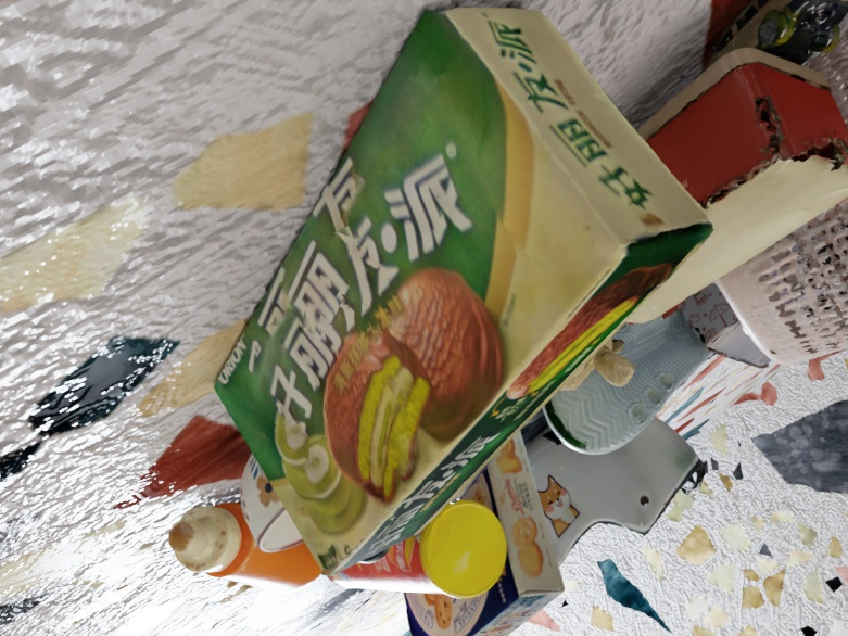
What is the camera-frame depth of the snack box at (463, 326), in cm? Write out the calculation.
Edges: (603, 90), (251, 452)
Real size across the view: about 21.1 cm
Size in the image = sqrt((603 - 251)^2 + (452 - 90)^2) = 505 px
Focal length: about 1000 px
Depth = focal length * real size / size in the image = 1000 * 21.1 / 505 = 41.8 cm
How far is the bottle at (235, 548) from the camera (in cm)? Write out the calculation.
Edges: (168, 536), (320, 570)
Real size across the view: about 10.3 cm
Size in the image = sqrt((320 - 168)^2 + (570 - 536)^2) = 156 px
Depth = focal length * real size / size in the image = 1000 * 10.3 / 156 = 66.0 cm
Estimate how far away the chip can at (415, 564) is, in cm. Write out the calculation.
Edges: (345, 587), (481, 503)
Real size across the view: about 13.1 cm
Size in the image = sqrt((481 - 345)^2 + (587 - 503)^2) = 160 px
Depth = focal length * real size / size in the image = 1000 * 13.1 / 160 = 81.9 cm
